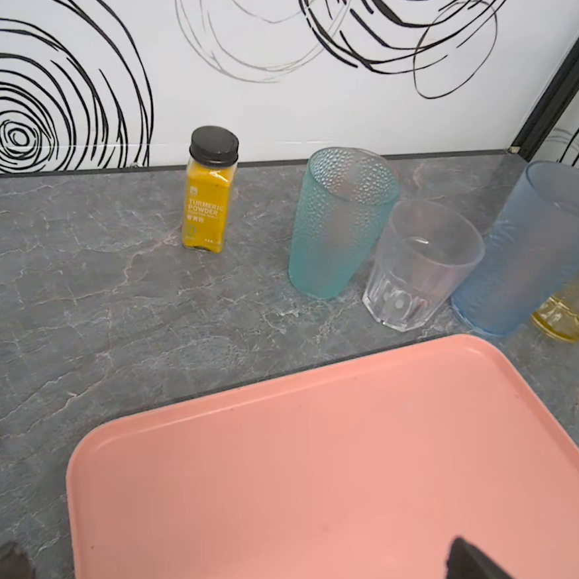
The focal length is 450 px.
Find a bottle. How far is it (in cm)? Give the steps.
Pixel: (214, 145)
Endpoints: (199, 247), (217, 126)
Size in pixels = √((217 − 199)² + (247 − 126)²) = 122 px
True size ≈ 10.7 cm
Depth = focal length × true size ÷ size in pixels = 450 × 10.7 ÷ 122 = 39.5 cm
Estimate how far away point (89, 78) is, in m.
0.483
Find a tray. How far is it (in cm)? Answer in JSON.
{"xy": [271, 507], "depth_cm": 30.1}
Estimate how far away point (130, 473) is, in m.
0.300
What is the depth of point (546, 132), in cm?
71.7
